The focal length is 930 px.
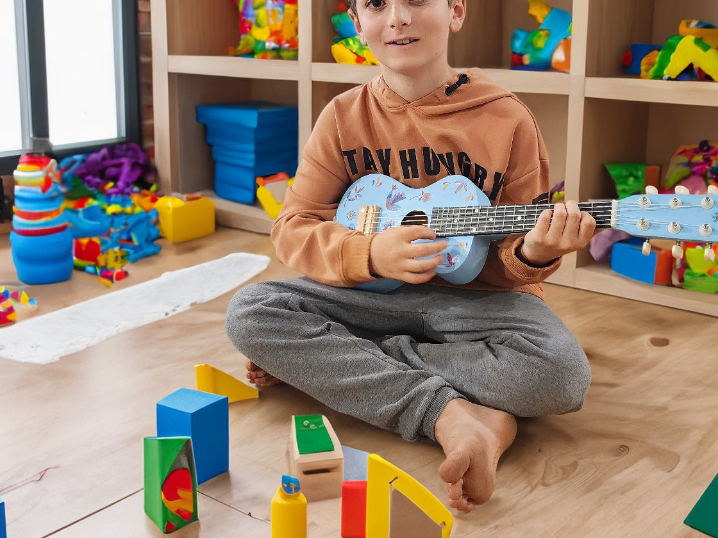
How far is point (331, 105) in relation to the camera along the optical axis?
1.44m

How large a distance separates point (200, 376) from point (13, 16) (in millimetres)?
1406

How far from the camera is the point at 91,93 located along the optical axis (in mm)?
2553

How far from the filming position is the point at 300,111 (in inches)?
88.4

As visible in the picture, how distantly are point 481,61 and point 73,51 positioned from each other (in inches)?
42.7

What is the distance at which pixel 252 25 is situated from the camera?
8.00 feet

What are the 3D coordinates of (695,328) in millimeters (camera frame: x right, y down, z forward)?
(619, 109, 1693)

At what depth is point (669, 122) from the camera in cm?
205

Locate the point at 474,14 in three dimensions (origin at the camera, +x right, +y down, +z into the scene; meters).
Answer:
(0.27, -0.60, 2.16)

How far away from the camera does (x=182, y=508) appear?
103 centimetres

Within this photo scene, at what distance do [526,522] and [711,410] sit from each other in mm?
440

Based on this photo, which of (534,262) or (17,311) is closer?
(534,262)

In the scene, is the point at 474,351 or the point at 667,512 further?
the point at 474,351

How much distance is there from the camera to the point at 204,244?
228 cm

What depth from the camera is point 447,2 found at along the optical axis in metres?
1.32

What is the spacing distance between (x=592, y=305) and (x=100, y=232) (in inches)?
44.1

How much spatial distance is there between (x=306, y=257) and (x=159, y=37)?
135 centimetres

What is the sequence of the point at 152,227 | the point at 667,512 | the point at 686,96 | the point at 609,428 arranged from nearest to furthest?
the point at 667,512, the point at 609,428, the point at 686,96, the point at 152,227

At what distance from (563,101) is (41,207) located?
3.89ft

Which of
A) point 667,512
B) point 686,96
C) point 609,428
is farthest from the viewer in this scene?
point 686,96

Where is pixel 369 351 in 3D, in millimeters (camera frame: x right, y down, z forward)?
(15, 113, 1281)

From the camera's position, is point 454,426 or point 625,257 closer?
point 454,426

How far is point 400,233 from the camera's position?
1234 mm
